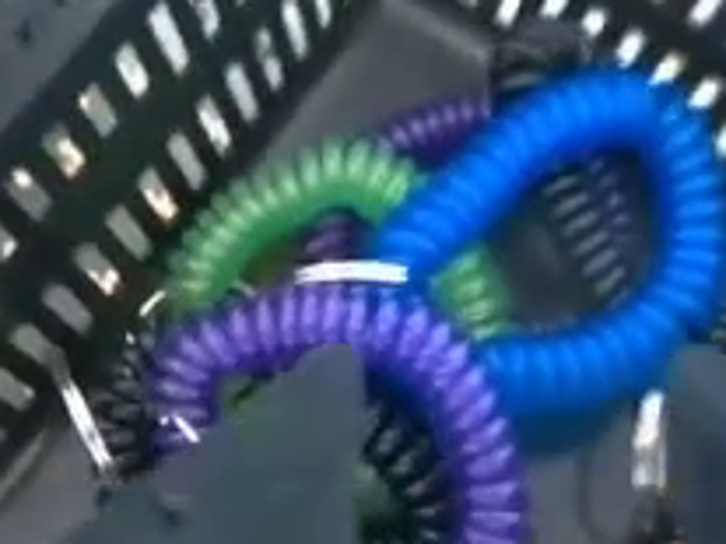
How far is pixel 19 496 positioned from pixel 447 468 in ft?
0.22

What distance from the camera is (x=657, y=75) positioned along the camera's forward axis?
6.74 inches

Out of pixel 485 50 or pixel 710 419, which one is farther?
pixel 485 50

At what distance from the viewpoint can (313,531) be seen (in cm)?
8.2

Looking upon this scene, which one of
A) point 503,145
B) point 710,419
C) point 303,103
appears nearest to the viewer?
point 710,419

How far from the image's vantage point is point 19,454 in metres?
0.17

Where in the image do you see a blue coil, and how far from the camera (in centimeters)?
[594,226], 16.1 centimeters

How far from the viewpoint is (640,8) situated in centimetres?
16.3

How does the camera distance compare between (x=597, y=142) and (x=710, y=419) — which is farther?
(x=597, y=142)

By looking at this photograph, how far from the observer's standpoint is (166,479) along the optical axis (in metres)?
0.08

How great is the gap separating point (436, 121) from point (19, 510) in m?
0.09

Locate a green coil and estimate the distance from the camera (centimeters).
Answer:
(278, 226), 16.7 centimeters

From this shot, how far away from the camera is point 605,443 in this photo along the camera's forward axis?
173mm

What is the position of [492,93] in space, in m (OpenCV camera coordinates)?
(0.019, -0.026, 0.163)

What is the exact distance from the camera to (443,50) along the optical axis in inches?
7.44

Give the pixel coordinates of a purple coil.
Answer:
(363,401)

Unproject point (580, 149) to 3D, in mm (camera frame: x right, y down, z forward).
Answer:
(30, -17, 154)

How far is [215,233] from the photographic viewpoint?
167 mm

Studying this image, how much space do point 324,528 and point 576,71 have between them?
0.297 feet

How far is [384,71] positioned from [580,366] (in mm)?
66
